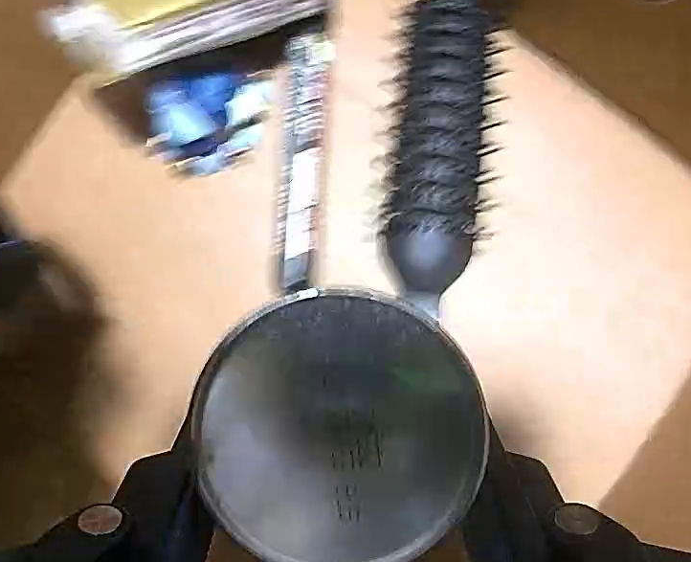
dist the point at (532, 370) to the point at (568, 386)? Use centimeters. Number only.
1.4
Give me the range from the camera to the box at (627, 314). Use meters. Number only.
0.184
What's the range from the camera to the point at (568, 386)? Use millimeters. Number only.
185
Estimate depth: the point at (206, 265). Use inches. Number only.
7.9
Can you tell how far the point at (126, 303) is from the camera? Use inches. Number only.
8.0
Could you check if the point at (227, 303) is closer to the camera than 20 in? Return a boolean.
True
